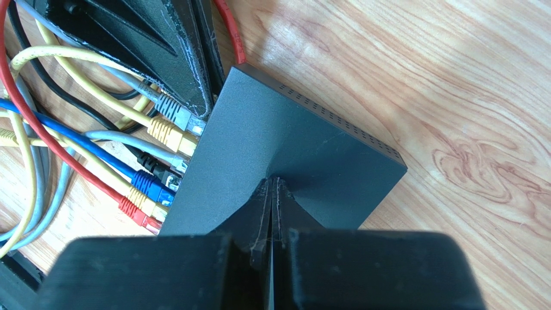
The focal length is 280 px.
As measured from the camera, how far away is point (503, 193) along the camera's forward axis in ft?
0.481

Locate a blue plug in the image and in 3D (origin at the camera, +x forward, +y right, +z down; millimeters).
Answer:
(155,187), at (182, -77, 22)

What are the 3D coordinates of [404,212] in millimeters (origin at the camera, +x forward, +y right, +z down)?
(166, 80, 35)

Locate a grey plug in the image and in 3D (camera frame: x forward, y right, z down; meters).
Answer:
(173, 108), at (0.157, -0.056, -0.026)

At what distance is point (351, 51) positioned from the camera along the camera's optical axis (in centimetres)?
14.9

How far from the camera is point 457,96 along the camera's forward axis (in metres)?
0.140

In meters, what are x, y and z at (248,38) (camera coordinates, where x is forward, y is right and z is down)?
(0.163, -0.014, -0.068)

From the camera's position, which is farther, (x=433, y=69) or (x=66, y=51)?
(x=66, y=51)

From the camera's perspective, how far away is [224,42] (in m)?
0.168

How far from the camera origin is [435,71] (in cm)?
14.0

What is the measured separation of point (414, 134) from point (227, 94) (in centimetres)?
10.3

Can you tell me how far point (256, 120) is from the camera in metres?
0.140

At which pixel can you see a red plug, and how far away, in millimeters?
(139, 213), 191 millimeters

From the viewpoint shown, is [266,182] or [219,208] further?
[219,208]

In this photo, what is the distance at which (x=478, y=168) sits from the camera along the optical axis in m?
0.147

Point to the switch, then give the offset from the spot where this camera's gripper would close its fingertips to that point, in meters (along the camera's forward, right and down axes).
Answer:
(284, 148), offset (-0.007, 0.007, -0.020)

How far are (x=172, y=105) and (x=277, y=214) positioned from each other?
3.79 inches

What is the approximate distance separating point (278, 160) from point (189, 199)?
0.202 feet

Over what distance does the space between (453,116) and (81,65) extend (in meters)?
0.250

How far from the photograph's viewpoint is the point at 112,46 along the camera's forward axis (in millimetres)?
131
